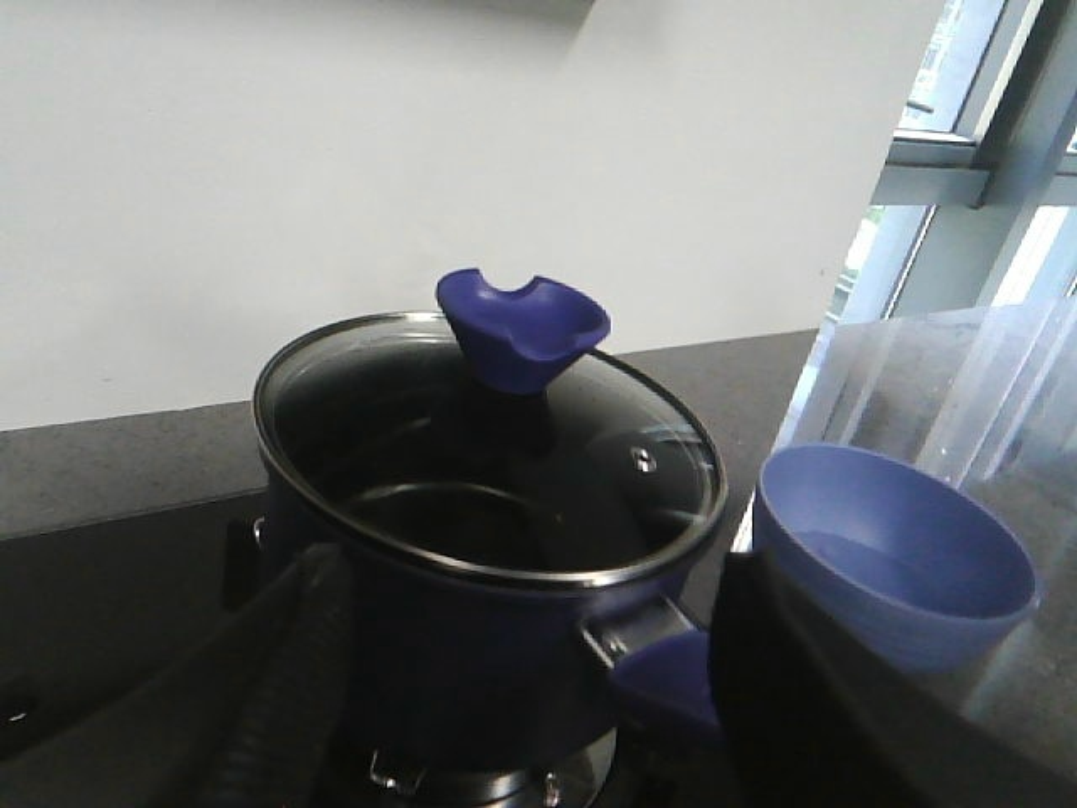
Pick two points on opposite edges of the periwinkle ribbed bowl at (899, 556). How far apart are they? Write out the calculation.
Physical span ≈ 14.6 cm
Opposite edges: (779, 452), (999, 640)
Span in the image = √((999 - 779)² + (640 - 452)²) = 289 px
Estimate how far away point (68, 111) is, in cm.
40.9
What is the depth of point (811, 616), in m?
0.09
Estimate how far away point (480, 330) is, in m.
0.26
